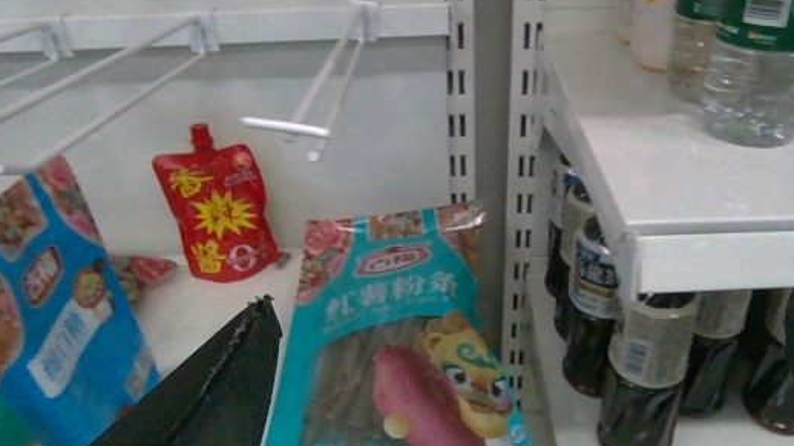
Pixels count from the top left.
Q1. the red pouch how wide
Round it. Don't use digits.
A1. ten centimetres

Q2. Need depth of the red pouch from the camera. Round it. Don't use digits.
A2. sixty-two centimetres

Q3. Please report the distance between the lens and the teal snack bag. Round it. Don't use digits.
A3. forty-five centimetres

